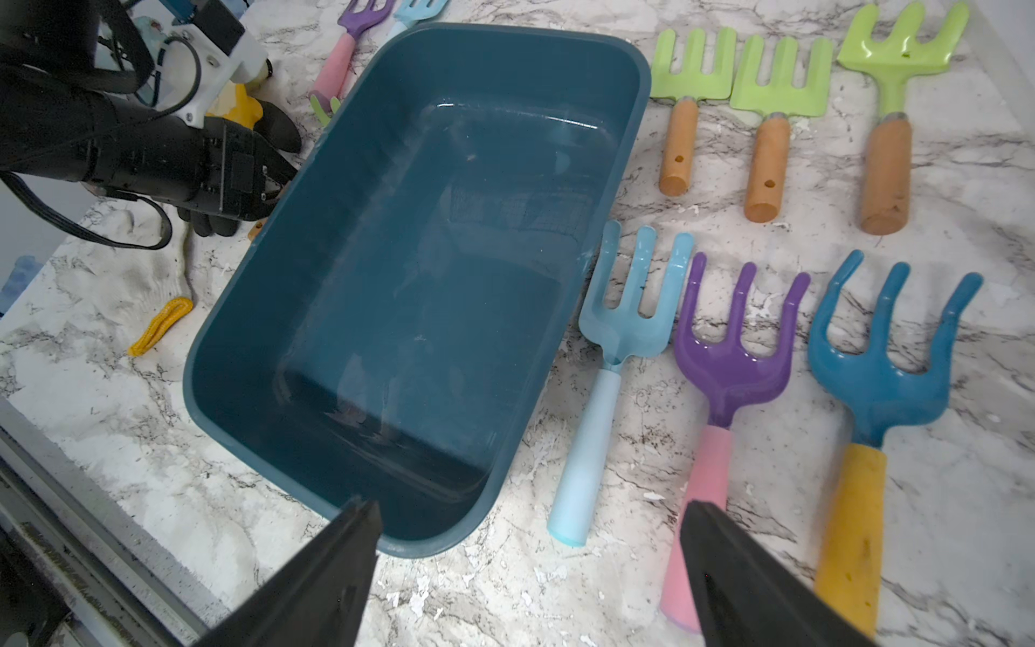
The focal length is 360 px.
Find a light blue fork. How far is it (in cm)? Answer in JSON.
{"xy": [627, 335], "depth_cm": 25.9}
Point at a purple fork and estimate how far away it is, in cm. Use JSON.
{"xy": [738, 378], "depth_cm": 23.3}
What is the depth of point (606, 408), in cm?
23.6
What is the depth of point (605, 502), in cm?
23.6
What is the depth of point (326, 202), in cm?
31.0
